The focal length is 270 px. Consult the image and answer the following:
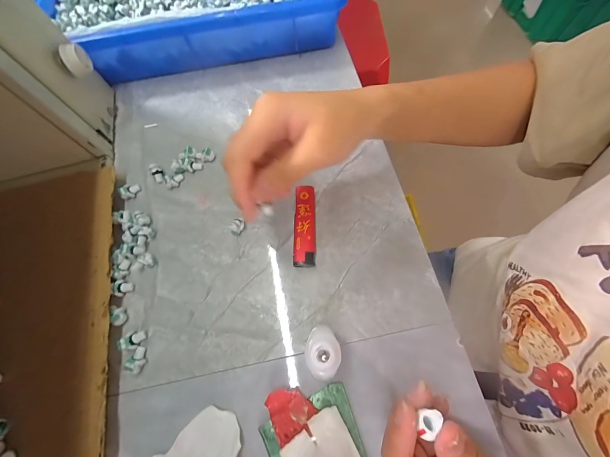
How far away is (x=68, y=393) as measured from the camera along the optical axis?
0.685 ft

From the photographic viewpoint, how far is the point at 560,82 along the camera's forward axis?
8.29 inches

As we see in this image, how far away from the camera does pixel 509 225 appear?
50.5 centimetres

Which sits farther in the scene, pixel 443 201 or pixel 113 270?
pixel 443 201

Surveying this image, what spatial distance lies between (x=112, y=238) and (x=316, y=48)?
0.32m

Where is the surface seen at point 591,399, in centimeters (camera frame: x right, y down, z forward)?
(20.2, 12.0, 19.1)

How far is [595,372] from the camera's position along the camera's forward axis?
18.7cm

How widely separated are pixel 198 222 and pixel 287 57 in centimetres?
23.6

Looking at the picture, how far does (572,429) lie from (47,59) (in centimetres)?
54.2

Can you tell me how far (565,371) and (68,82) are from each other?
507 millimetres

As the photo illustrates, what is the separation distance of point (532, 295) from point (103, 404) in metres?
0.35

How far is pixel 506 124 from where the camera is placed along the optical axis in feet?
0.86

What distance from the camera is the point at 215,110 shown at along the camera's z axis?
0.32 meters

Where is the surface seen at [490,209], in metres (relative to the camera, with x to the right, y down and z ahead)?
(0.352, -0.036, 0.512)

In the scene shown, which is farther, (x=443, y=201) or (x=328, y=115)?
(x=443, y=201)

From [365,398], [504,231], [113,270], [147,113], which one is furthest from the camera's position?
[504,231]

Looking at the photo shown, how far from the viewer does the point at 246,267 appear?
247 mm

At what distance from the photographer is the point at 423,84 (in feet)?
0.73

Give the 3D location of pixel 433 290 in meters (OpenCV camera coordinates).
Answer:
(0.107, 0.052, 0.226)

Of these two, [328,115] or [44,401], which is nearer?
[328,115]

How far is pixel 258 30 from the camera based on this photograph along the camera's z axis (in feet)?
1.01

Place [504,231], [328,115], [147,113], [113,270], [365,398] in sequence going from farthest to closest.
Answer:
[504,231]
[147,113]
[113,270]
[365,398]
[328,115]

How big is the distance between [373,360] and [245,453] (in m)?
0.11
